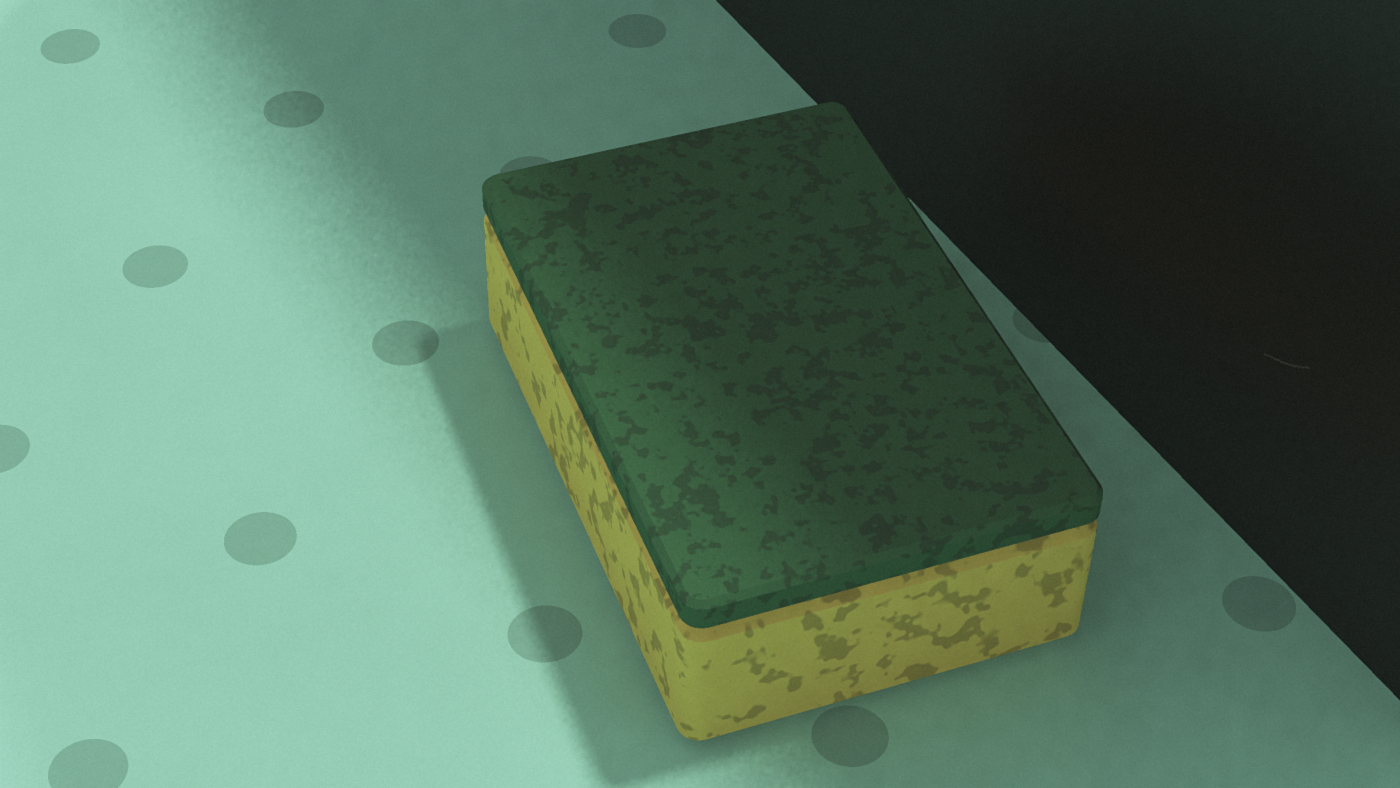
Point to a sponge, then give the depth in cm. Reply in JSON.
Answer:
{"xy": [783, 417], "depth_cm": 37.3}

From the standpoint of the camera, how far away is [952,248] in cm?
45.1

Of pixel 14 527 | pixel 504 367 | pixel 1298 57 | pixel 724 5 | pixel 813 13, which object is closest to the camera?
pixel 1298 57

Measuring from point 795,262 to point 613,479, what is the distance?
5.3cm

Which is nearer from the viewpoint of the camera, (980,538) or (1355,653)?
(980,538)

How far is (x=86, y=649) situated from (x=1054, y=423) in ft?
0.497

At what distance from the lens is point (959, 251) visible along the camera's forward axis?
0.451 m

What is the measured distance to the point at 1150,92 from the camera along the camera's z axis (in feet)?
1.250

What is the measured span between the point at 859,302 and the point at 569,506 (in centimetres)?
5.8

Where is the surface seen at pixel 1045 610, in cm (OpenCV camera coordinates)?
(5.2, 3.3, 37.6)

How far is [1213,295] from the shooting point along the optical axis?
38.4 cm

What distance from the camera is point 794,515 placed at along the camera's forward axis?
35.8cm

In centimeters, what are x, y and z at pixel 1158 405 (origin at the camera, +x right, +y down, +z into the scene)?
(7.6, 0.2, 40.9)

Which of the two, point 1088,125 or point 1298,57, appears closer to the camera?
point 1298,57

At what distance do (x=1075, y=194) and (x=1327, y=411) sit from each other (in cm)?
6.3

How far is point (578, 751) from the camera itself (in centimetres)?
36.8

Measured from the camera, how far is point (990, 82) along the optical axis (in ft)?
1.383

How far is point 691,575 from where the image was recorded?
1.147 ft
